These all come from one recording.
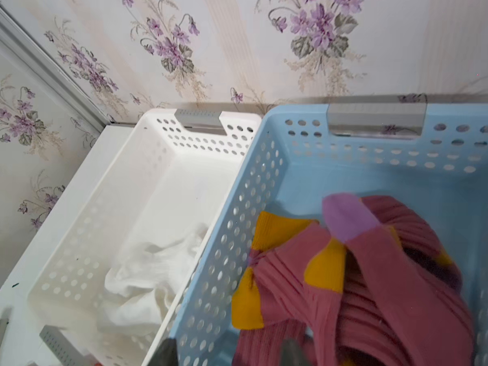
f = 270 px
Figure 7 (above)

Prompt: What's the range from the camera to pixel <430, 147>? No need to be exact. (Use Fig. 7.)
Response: Somewhere near 26 centimeters.

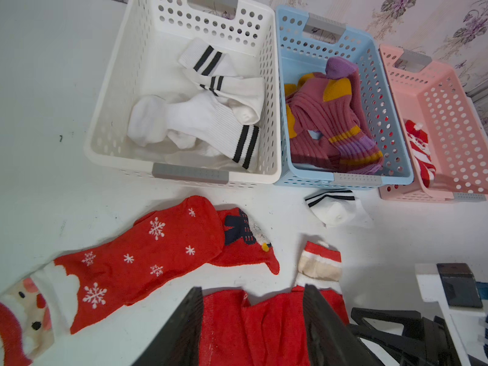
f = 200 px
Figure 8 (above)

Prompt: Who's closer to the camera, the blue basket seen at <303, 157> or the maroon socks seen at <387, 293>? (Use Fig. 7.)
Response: The closer one is the maroon socks.

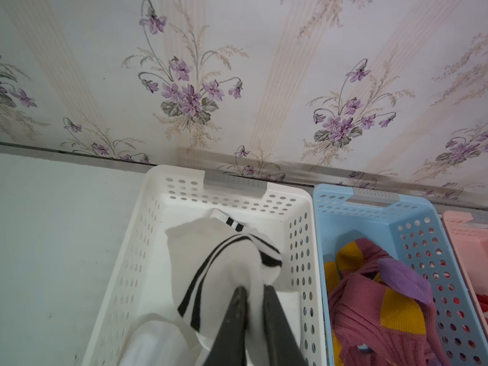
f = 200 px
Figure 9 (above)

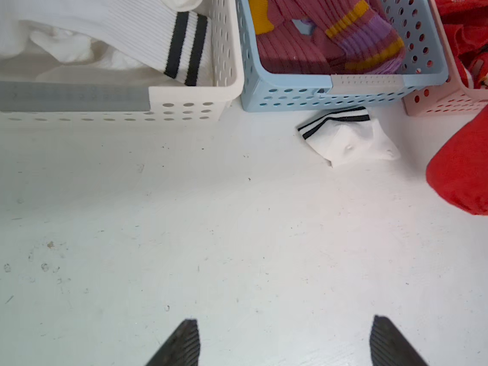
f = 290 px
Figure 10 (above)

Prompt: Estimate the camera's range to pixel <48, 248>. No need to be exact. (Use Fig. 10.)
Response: 24 centimeters or so.

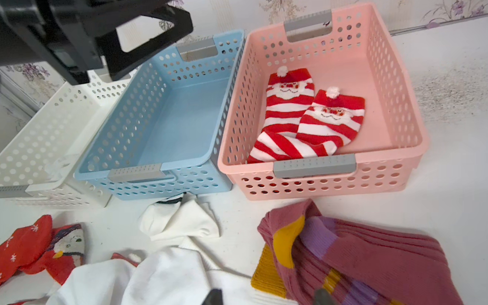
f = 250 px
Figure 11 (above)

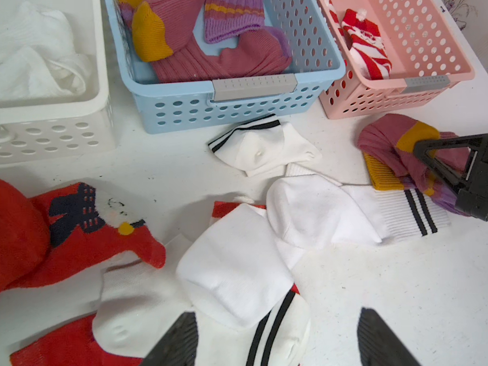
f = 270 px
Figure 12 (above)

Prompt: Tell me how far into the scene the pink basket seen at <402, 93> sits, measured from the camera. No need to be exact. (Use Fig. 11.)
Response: I'd say 27 centimeters.

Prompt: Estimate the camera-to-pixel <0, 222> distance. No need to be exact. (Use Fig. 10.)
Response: Roughly 24 centimeters.

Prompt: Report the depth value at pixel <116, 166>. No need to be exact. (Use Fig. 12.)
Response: The camera is 27 centimeters from pixel <116, 166>.

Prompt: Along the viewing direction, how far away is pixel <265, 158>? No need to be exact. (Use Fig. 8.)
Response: I'd say 29 centimeters.

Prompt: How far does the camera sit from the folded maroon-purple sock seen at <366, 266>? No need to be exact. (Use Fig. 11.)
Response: The camera is 21 centimeters from the folded maroon-purple sock seen at <366, 266>.

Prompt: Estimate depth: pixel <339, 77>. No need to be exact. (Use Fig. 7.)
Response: Pixel <339, 77> sits about 33 centimeters away.

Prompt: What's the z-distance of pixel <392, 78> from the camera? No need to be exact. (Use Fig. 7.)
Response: Looks like 31 centimeters.

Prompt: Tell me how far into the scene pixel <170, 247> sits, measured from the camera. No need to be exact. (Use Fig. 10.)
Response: It's 26 centimeters away.

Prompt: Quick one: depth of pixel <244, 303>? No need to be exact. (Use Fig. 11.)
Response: Roughly 26 centimeters from the viewpoint.

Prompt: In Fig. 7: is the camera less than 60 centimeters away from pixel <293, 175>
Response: yep

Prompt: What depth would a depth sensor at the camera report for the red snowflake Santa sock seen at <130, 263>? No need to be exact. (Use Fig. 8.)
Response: Roughly 25 centimeters.

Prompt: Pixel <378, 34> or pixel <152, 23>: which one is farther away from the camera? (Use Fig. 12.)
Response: Pixel <378, 34> is the farther one.

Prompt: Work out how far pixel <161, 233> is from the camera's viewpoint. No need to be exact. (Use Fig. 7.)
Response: It's roughly 39 centimeters from the lens.

